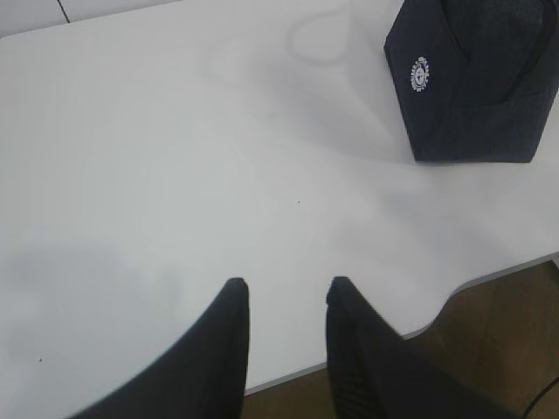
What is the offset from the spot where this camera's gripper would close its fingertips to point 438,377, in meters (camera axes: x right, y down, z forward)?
(0.024, -0.005, -0.047)

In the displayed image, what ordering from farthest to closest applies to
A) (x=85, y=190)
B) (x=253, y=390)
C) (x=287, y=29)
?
(x=287, y=29) → (x=85, y=190) → (x=253, y=390)

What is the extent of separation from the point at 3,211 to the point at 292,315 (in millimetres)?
324

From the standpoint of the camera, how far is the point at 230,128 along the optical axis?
52.3cm

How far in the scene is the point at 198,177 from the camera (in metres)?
0.477

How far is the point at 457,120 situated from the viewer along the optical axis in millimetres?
418

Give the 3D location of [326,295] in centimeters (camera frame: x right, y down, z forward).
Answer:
(4.2, 9.0, 38.6)

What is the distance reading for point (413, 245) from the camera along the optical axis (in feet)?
1.360

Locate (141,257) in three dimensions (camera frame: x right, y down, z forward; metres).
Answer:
(-0.134, 0.059, 0.417)

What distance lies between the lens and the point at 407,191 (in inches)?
17.89

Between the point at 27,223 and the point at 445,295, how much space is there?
41.6cm

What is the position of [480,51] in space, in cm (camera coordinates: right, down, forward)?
(16.9, -12.2, 36.5)

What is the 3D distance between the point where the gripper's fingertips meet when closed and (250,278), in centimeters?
28.4

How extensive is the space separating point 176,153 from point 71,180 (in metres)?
0.118

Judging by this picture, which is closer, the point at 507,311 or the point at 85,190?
the point at 85,190

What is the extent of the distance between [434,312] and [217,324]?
329mm

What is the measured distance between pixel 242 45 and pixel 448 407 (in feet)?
2.050

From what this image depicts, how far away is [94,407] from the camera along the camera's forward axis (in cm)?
6.3

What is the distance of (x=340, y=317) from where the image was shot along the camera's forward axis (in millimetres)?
96

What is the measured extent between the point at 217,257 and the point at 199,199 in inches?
2.99

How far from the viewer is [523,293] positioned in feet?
3.672

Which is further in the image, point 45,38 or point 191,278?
point 45,38

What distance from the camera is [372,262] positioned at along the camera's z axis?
40.5 centimetres

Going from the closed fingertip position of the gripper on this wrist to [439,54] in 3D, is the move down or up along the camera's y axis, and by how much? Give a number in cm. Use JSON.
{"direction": "up", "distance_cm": 17.4}

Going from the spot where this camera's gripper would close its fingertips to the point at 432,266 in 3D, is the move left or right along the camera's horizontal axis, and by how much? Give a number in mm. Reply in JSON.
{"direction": "right", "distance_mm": 139}

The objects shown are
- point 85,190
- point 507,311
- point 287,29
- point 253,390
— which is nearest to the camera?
point 253,390

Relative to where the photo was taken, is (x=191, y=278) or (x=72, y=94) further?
(x=72, y=94)
